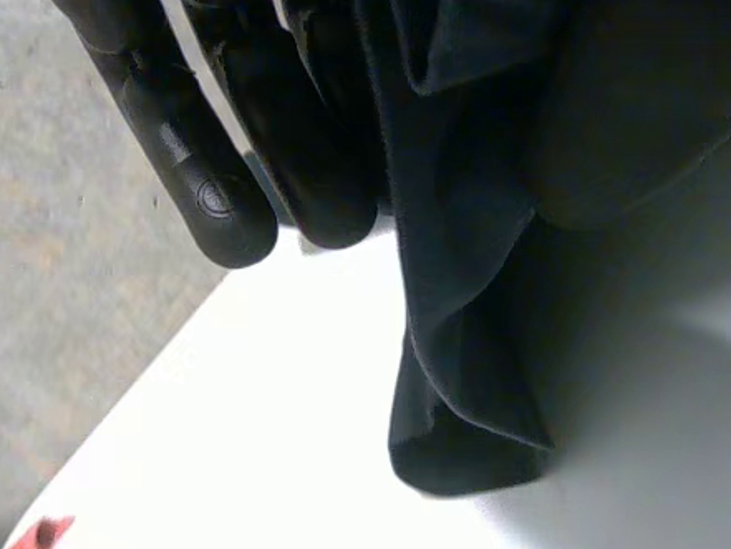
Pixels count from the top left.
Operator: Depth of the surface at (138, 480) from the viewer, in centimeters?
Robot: roughly 46.6 cm
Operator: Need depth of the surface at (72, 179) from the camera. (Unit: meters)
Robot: roughly 0.612 m
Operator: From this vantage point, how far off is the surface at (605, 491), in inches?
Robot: roughly 7.2 in
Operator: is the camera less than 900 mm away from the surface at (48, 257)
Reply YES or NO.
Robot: YES
